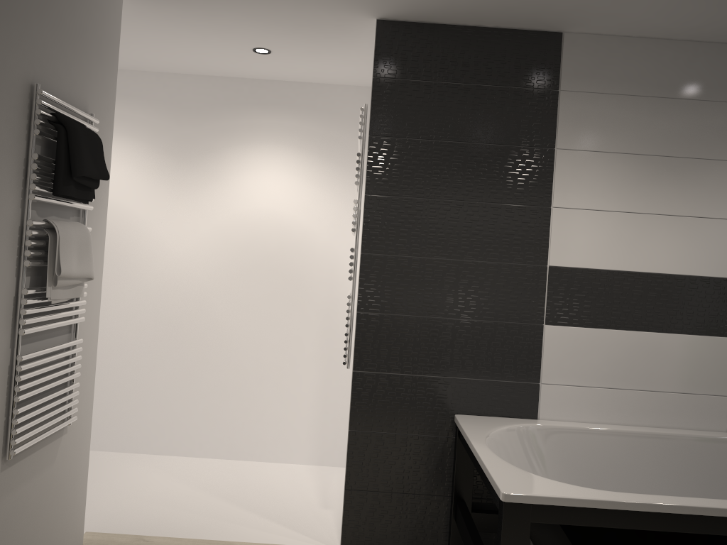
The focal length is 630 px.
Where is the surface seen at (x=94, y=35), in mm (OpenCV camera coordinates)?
(-1119, -903, 2621)

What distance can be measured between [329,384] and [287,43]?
2.15 metres

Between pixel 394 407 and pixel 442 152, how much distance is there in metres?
1.23

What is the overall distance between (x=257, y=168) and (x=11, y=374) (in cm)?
230

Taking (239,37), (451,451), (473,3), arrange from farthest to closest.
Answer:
(239,37)
(451,451)
(473,3)

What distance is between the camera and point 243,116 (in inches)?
165

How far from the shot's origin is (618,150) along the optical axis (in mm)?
2999

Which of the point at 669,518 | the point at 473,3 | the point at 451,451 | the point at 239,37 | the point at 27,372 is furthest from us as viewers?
the point at 239,37

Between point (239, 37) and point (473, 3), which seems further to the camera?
point (239, 37)

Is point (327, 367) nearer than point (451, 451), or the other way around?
point (451, 451)

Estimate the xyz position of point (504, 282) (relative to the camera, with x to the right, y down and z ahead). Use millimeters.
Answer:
(669, 144, 2989)

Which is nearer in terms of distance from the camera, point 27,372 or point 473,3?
point 27,372

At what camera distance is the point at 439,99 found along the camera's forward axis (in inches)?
118

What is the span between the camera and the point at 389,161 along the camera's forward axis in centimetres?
299

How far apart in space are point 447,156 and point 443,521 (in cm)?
173

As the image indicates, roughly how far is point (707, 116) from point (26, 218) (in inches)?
117

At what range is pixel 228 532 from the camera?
309cm

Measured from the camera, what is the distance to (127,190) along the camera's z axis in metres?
4.17

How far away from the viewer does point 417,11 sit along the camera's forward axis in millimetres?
2891

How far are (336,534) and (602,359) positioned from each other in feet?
5.13

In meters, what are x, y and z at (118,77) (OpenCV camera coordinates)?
(-1.63, -1.16, 4.18)

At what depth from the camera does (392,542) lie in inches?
117

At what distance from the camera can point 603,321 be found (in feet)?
9.81
